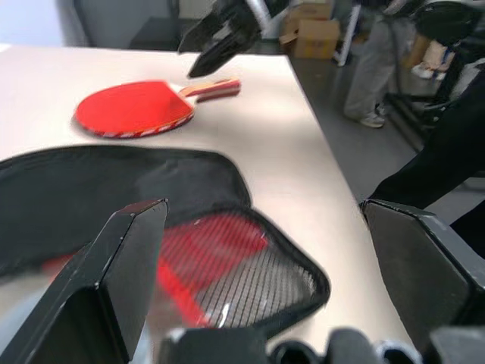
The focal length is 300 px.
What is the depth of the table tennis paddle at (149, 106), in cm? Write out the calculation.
Real size ≈ 24.5 cm
Opposite edges: (76, 119), (239, 92)
Size in pixels = √((239 − 76)² + (119 − 92)²) = 165 px
Distance = focal length × real size / size in pixels = 300 × 24.5 / 165 = 44.5 cm
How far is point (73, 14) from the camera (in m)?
1.05
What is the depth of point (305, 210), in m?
0.30
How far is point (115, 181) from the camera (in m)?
0.31
